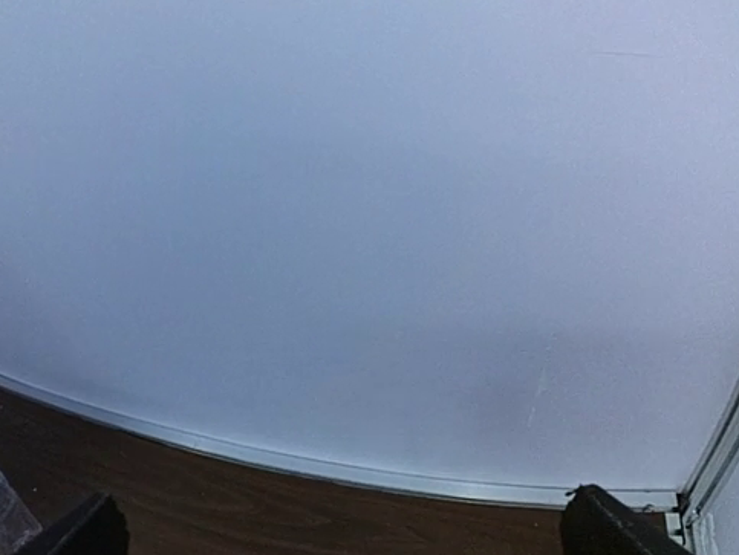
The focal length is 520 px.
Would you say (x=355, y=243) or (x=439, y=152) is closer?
(x=439, y=152)

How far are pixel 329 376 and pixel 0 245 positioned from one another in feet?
1.50

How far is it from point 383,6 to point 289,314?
0.28m

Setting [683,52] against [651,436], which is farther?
[651,436]

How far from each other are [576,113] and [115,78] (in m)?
0.37

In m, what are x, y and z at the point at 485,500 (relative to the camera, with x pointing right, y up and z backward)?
(0.127, -0.240, -0.516)

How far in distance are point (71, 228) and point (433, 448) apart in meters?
0.45

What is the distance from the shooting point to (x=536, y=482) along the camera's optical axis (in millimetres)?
520

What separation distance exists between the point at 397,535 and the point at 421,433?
0.361 ft

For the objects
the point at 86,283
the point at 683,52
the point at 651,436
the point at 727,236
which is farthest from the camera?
the point at 86,283

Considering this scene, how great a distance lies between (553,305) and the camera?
405mm

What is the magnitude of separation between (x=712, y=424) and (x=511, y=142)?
354 millimetres

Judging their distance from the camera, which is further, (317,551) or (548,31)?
(317,551)

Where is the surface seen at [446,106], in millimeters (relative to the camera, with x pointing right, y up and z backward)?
(54, 117, -343)

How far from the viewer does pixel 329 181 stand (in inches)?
15.54

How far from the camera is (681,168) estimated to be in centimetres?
32.1

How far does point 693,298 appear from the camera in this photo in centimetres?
37.0

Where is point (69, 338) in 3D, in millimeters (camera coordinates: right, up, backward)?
(-392, -85, -602)

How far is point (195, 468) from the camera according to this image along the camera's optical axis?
22.33 inches

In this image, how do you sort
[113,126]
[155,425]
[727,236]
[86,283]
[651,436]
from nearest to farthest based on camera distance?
[727,236] < [113,126] < [651,436] < [86,283] < [155,425]

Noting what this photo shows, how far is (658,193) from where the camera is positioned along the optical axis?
13.21 inches

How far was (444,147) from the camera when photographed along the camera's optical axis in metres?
0.36

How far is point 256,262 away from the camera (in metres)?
0.45
